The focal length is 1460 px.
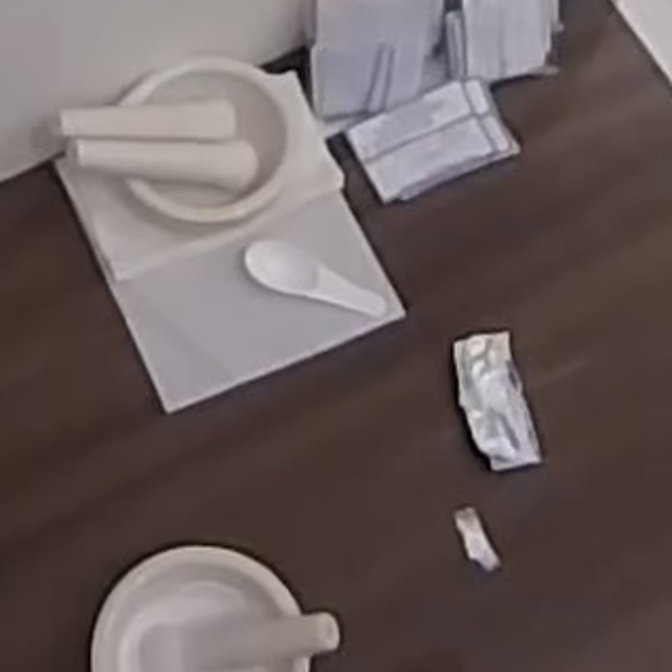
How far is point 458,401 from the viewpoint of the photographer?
79.3 cm

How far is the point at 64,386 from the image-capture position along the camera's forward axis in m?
0.78

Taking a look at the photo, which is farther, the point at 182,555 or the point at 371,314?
the point at 371,314

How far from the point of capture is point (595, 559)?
763 millimetres

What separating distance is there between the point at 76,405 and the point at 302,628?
0.19m

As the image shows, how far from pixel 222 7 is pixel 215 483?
0.26 metres

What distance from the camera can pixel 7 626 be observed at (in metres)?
0.76

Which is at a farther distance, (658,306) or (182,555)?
(658,306)

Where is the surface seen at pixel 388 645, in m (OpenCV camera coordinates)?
(0.026, 0.156, 0.744)

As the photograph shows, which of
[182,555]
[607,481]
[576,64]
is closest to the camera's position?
[182,555]

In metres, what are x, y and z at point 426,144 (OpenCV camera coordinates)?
(0.051, -0.110, 0.845)

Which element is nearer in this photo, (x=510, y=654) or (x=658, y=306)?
(x=510, y=654)

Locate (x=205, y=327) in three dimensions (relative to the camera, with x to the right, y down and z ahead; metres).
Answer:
(-0.072, -0.005, 0.797)

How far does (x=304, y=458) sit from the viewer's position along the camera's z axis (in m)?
0.78

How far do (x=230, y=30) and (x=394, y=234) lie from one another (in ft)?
0.48

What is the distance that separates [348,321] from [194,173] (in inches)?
4.60

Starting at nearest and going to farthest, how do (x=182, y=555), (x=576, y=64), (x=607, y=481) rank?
(x=182, y=555)
(x=607, y=481)
(x=576, y=64)

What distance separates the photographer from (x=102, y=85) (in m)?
0.80

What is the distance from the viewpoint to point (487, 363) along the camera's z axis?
2.629ft

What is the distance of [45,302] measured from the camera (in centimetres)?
79.4

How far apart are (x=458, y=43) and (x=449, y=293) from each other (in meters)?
0.15

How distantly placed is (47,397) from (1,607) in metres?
0.12

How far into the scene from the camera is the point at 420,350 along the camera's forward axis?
80.4cm
